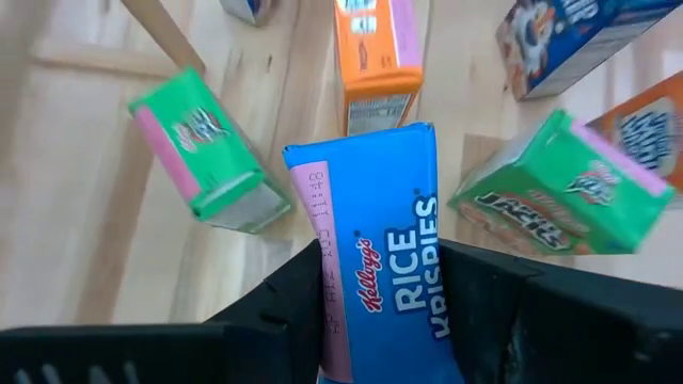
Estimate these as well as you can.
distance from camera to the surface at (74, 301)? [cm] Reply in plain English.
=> From where the picture was taken, the surface at (74, 301) is about 27.8 cm away.
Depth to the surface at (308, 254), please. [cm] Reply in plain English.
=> The camera is separated from the surface at (308, 254) by 9.1 cm.
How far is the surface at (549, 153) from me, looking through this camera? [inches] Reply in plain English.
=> The surface at (549, 153) appears at a camera distance of 7.4 in.
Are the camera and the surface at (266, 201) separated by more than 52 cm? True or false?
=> false
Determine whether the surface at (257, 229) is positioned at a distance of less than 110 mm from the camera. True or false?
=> false
